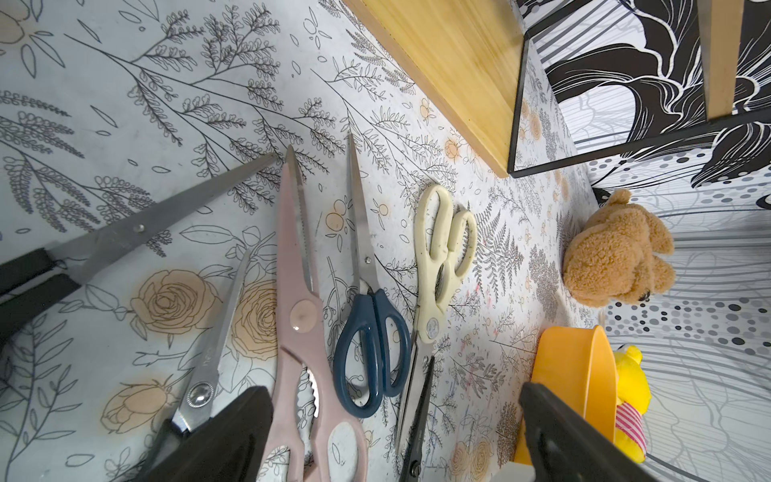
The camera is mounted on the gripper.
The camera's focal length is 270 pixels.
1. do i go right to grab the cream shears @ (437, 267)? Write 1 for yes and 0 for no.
1
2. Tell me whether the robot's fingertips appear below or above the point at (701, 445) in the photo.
above
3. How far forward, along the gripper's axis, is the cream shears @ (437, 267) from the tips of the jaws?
129 millimetres
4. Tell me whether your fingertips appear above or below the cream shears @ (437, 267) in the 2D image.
below
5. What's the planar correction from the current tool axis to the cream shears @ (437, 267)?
40 millimetres right / 30 millimetres down
